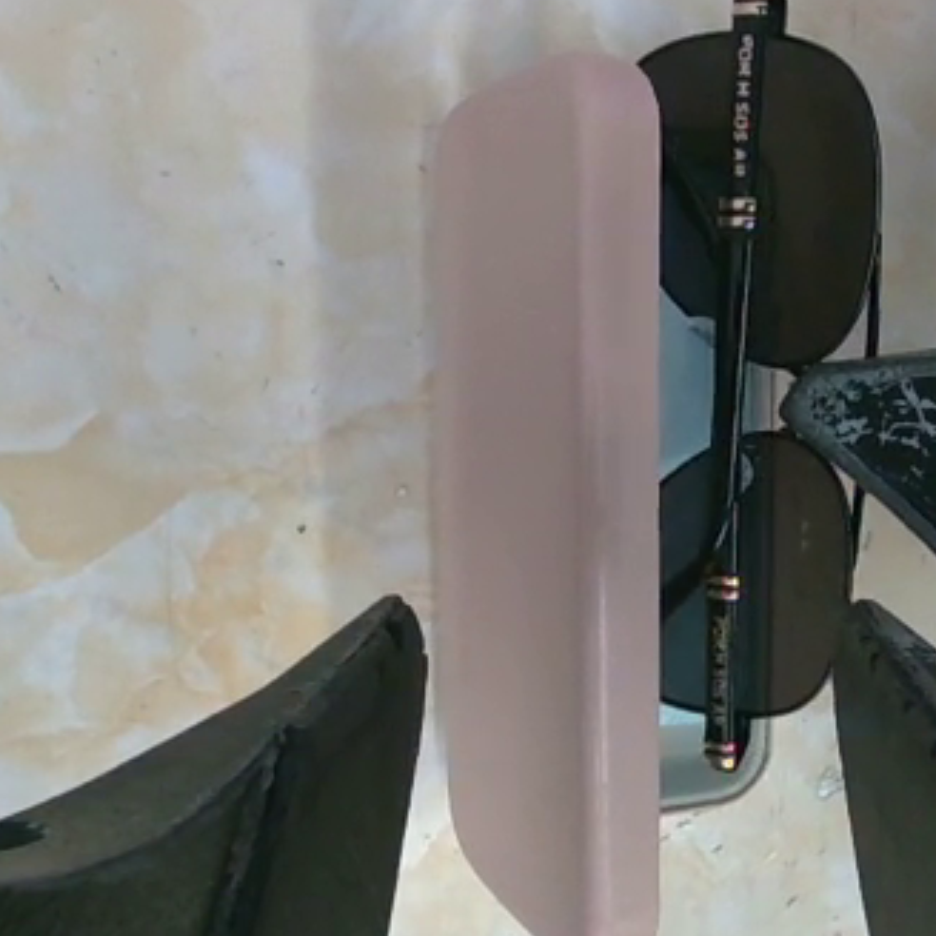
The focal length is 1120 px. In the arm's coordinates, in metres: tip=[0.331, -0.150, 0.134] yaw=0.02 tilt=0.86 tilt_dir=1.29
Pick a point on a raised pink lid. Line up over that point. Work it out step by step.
Raised pink lid: at (546, 486)
Spot straight below the gripper: (559, 590)
Offset right in the picture ≈ -0.001 m
Offset up in the picture ≈ 0.017 m
Picture right, in the arm's axes = (cos(yaw), sin(yaw)) = (cos(0.02), sin(0.02)) = (1.000, 0.020)
Picture up, in the arm's axes = (-sin(yaw), cos(yaw)) = (-0.020, 1.000)
Move = offset right × picture right + offset up × picture up = -0.001 × (1.000, 0.020) + 0.017 × (-0.020, 1.000) = (-0.001, 0.017) m
Goal = tip + move = (0.331, -0.150) + (-0.001, 0.017) = (0.330, -0.133) m
Length of the move = √((-0.001)² + 0.017²) = 0.017 m
Lined up to begin with (within 0.02 m)? 0.017 < 0.02, so yes
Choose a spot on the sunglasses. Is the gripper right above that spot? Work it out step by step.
Sunglasses: at (763, 315)
Spot straight below the gripper: (559, 590)
Offset right in the picture ≈ 0.041 m
Offset up in the picture ≈ 0.046 m
Picture right, in the arm's axes = (cos(yaw), sin(yaw)) = (cos(0.02), sin(0.02)) = (1.000, 0.020)
Picture up, in the arm's axes = (-sin(yaw), cos(yaw)) = (-0.020, 1.000)
Move = offset right × picture right + offset up × picture up = 0.041 × (1.000, 0.020) + 0.046 × (-0.020, 1.000) = (0.040, 0.047) m
Goal = tip + move = (0.331, -0.150) + (0.040, 0.047) = (0.371, -0.103) m
Length of the move = √(0.040² + 0.047²) = 0.062 m
Lined up (within 0.02 m)? 0.062 ≥ 0.02, so no
